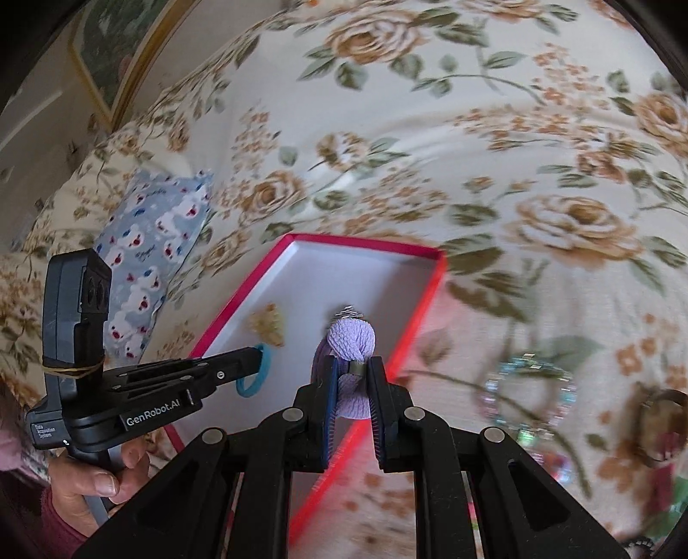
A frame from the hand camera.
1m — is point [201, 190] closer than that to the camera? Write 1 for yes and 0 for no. 1
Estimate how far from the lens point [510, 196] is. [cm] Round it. 25cm
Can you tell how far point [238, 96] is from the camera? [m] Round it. 0.43m
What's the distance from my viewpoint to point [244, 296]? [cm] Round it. 31cm
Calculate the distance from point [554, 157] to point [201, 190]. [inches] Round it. 31in
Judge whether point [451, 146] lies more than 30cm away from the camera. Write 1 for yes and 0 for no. 1
